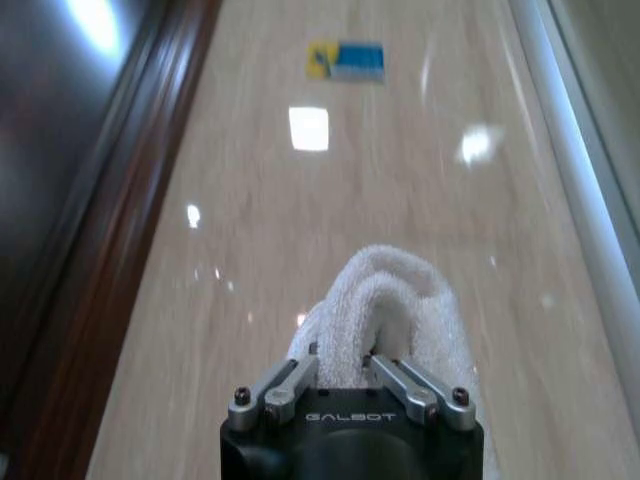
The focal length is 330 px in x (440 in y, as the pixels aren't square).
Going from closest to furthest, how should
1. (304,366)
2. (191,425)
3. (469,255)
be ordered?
(304,366)
(191,425)
(469,255)

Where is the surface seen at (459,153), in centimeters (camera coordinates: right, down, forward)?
(17.7, -9.0, 42.1)

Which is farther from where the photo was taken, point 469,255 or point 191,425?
point 469,255

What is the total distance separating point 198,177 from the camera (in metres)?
0.41

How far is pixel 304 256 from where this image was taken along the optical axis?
1.183ft

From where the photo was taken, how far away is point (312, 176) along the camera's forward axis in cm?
40.8

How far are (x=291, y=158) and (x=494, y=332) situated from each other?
0.909 feet

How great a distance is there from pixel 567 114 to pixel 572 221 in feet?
0.41

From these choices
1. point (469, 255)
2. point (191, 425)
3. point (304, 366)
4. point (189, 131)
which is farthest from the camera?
point (189, 131)

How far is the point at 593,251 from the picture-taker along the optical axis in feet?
1.14

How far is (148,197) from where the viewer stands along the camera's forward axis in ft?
1.26

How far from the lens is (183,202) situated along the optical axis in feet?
1.30

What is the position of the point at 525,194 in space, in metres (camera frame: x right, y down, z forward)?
(0.245, -0.047, 0.393)

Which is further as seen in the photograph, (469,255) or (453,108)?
(453,108)

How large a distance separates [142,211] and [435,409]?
362 millimetres

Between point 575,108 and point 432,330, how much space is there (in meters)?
0.39

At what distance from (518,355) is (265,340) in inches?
9.62

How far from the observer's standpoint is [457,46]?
1.702 ft

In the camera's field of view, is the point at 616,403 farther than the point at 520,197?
No

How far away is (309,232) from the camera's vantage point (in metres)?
0.37

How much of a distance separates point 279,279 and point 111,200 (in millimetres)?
198

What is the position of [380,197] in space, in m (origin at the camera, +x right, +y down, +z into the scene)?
(0.069, -0.044, 0.393)

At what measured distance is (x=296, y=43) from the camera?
527 millimetres
